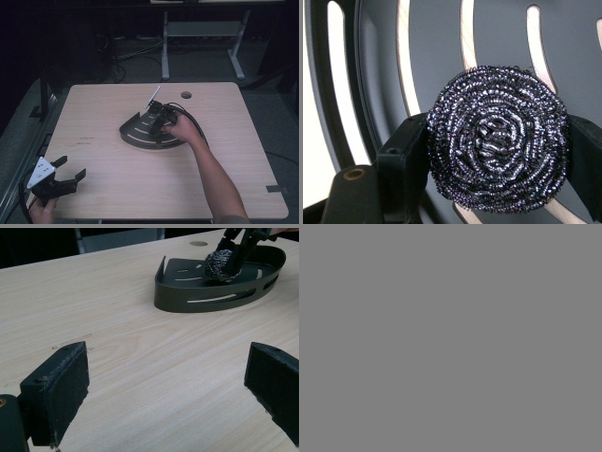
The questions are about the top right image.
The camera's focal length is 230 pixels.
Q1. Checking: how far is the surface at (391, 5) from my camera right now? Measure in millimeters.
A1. 150

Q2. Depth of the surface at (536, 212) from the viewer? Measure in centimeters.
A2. 13.1

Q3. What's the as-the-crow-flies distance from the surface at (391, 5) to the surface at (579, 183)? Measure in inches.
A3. 5.7

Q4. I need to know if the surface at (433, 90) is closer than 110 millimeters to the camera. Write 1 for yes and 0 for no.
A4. 0

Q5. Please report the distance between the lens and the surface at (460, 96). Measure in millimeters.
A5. 75

